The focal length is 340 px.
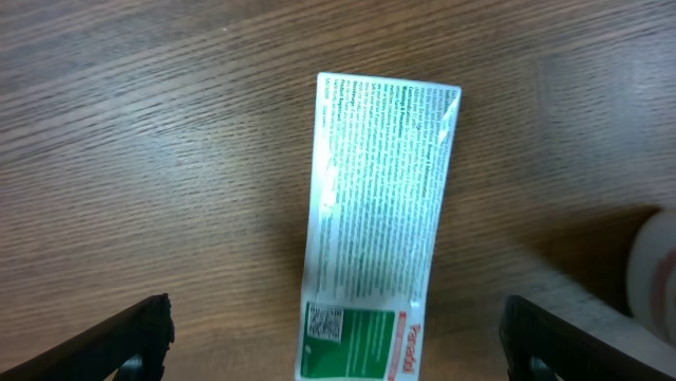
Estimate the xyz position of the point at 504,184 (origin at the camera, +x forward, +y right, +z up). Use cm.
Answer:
(15.4, 7.5, 0.3)

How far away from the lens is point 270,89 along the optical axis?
0.475 feet

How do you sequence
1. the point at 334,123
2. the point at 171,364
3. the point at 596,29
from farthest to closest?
the point at 171,364 > the point at 596,29 > the point at 334,123

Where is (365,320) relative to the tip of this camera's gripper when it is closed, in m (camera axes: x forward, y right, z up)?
(0.036, 0.011, -0.016)

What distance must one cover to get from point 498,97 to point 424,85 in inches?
1.87

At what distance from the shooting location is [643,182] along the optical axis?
0.156m

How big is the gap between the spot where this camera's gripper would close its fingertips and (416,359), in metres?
0.061

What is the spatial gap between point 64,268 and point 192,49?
11.6 cm

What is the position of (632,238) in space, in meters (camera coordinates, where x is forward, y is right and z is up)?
(0.160, 0.139, -0.022)

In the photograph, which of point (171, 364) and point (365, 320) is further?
point (171, 364)

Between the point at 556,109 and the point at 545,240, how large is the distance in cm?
6.0

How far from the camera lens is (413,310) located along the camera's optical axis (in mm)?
132

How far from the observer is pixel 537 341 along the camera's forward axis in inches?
3.10

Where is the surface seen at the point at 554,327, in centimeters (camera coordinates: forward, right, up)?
(7.3, 4.7, -2.9)

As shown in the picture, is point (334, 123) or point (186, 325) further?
point (186, 325)

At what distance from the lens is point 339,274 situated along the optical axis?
129mm

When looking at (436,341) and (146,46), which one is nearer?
(146,46)

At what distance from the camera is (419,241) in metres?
0.128

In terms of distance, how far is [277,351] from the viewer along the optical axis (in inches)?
6.56

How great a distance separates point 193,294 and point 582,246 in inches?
7.27

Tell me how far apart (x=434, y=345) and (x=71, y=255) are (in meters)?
0.177

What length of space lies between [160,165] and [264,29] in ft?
0.242

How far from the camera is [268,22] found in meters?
0.140

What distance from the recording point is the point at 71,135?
0.146 metres

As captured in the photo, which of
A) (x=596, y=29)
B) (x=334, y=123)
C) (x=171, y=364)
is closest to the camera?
(x=334, y=123)

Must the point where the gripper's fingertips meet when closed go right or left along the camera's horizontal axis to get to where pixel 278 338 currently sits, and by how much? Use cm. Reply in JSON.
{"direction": "left", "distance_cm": 2.8}

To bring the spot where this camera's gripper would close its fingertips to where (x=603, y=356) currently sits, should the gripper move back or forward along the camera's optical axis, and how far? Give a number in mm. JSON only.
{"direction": "back", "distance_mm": 33}
